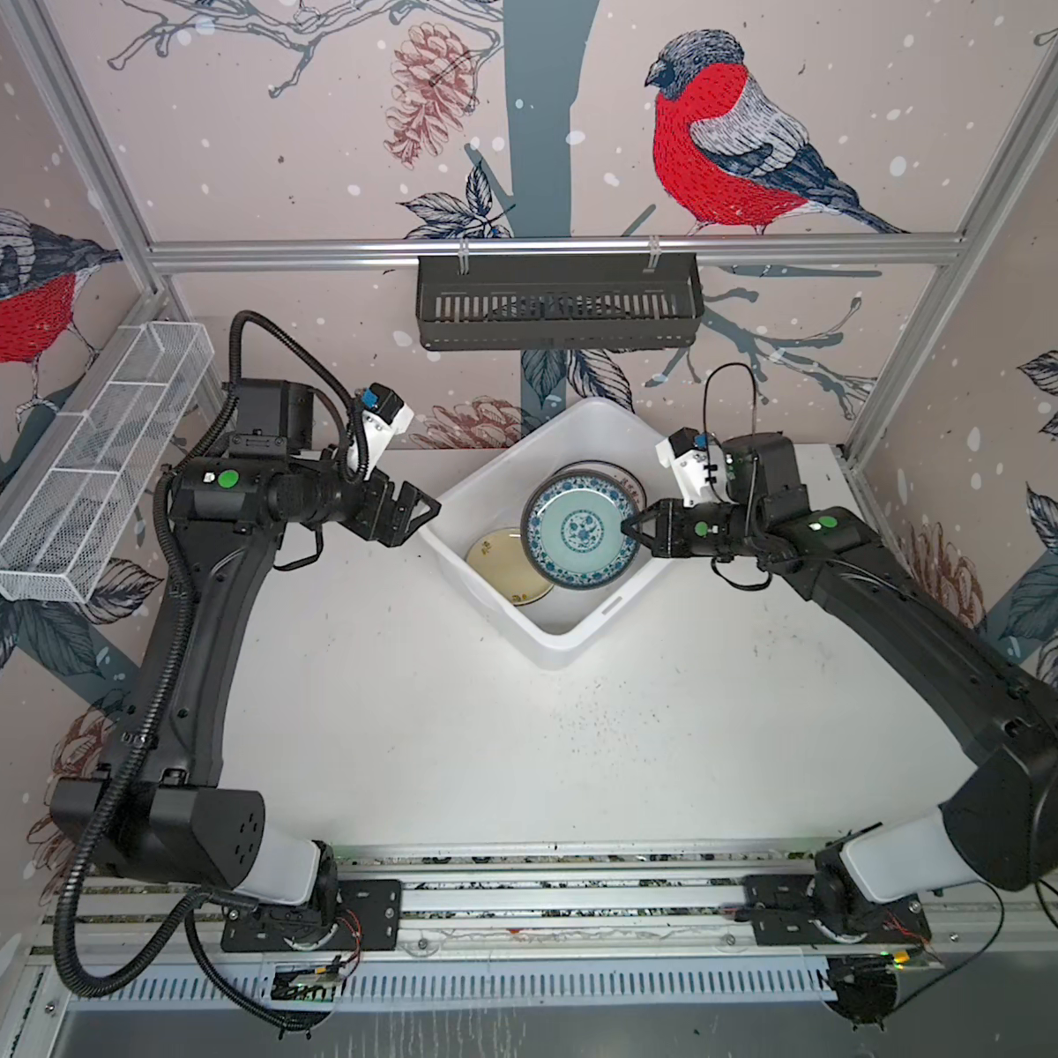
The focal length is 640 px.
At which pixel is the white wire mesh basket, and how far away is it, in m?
(68, 533), 0.725 m
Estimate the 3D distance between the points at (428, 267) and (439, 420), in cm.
34.4
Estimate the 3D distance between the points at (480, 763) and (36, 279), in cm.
81.7
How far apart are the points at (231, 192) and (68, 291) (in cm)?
25.3
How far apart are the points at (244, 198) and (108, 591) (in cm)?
58.3
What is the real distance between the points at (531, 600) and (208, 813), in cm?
63.0
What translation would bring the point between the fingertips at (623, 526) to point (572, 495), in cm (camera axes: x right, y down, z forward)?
-6.3, -3.9, 1.0
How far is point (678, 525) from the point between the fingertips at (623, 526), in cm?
10.4
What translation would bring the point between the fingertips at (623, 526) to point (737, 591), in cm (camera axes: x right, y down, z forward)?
10.5, 6.7, -10.6
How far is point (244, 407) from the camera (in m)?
0.546
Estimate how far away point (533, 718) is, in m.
0.913
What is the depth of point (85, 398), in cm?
80.7
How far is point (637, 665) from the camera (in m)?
0.961
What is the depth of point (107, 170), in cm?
84.1
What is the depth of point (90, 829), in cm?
37.3
